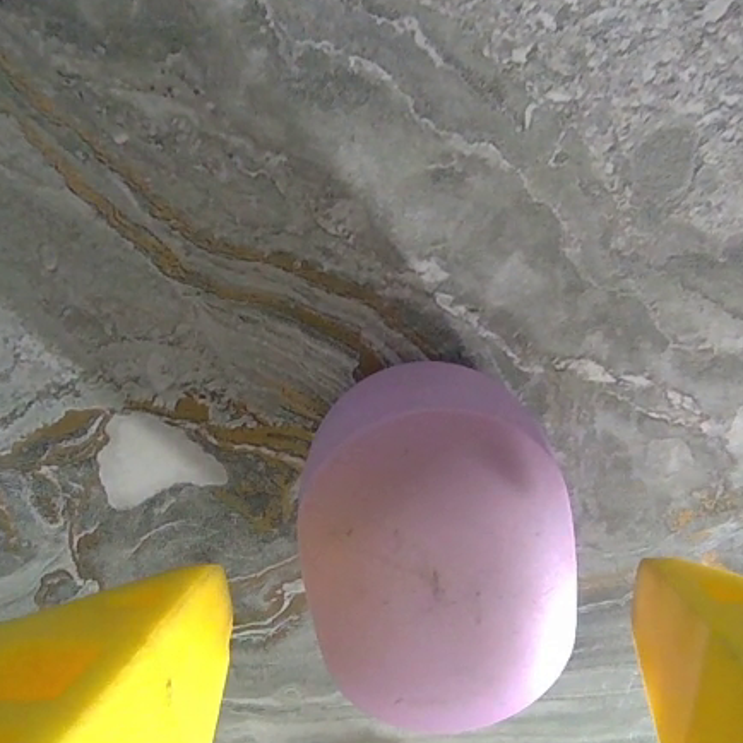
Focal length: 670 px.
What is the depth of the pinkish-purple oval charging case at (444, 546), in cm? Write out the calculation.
True size ≈ 3.4 cm
Opposite edges: (302, 562), (573, 532)
Size in the image = √((573 - 302)² + (562 - 532)²) = 273 px
Depth = focal length · true size / size in the image = 670 · 3.4 / 273 = 8.3 cm
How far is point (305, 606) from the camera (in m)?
0.129
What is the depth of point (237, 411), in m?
0.114
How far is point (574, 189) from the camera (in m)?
0.105
